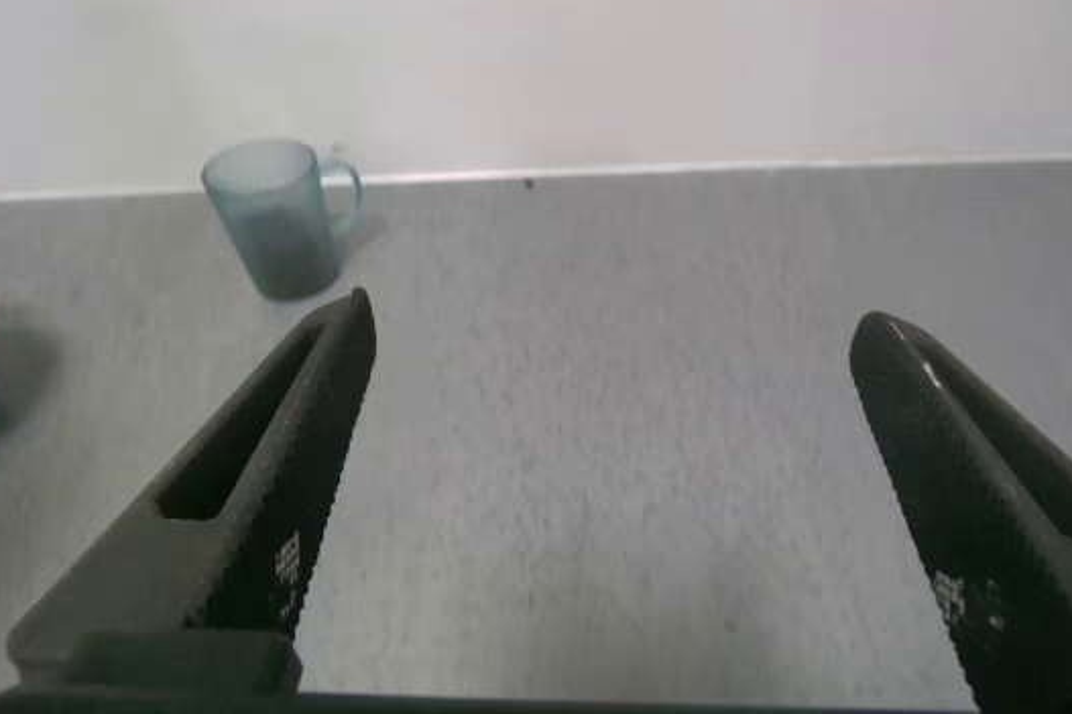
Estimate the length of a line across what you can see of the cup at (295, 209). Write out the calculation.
Physical size ≈ 12.4 cm
Edges: (261, 141), (331, 281)
Apparent size = sqrt((331 - 261)^2 + (281 - 141)^2) = 157 px
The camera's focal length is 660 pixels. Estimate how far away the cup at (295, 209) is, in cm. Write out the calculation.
Depth = focal length * physical size / apparent size = 660 * 12.4 / 157 = 52.1 cm
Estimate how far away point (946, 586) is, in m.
0.094
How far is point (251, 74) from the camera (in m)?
0.615
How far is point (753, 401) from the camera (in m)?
0.481
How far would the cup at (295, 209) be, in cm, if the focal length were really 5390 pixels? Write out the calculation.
Depth = focal length * physical size / apparent size = 5390 * 12.4 / 157 = 425.7 cm
